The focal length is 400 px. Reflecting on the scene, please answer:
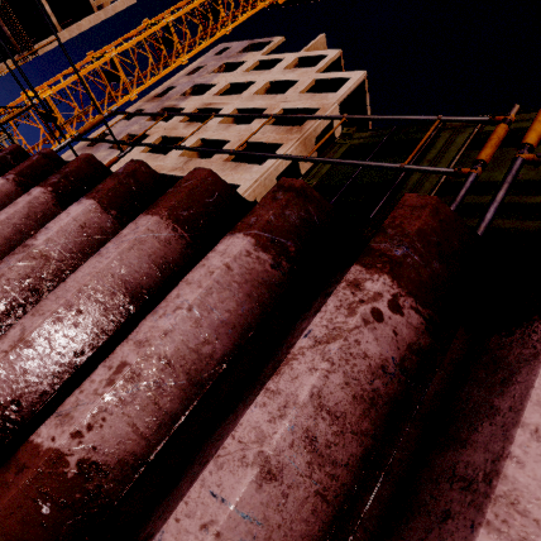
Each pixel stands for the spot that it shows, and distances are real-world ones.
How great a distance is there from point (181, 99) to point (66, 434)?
121ft

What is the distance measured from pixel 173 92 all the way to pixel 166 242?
125ft

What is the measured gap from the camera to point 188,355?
1.18m

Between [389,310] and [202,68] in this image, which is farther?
[202,68]

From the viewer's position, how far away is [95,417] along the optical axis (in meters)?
1.04

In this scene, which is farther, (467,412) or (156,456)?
(156,456)

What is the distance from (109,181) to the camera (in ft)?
6.85

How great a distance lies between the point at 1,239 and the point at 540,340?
7.67ft

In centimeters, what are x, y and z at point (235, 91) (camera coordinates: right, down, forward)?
(-290, -1431, 3474)

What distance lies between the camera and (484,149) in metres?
2.09

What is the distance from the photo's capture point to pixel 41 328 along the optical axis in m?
1.38

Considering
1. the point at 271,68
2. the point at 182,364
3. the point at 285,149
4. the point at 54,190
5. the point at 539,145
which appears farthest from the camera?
the point at 271,68

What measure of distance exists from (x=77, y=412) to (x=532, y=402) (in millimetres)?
1070

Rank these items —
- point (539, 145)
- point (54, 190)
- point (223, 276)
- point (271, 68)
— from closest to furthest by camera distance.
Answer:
point (223, 276)
point (54, 190)
point (539, 145)
point (271, 68)

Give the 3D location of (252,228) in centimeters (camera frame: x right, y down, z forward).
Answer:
(-7, -14, 145)

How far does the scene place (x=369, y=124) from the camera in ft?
97.5

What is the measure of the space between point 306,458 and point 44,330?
1.04 m

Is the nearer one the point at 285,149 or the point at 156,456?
the point at 156,456

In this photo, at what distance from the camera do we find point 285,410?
0.89 meters

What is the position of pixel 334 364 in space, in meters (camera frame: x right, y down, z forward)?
(0.15, 0.23, 0.96)

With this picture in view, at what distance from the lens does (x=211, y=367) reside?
1.19 meters

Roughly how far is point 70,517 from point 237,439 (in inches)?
19.1

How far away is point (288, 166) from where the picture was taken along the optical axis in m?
25.2
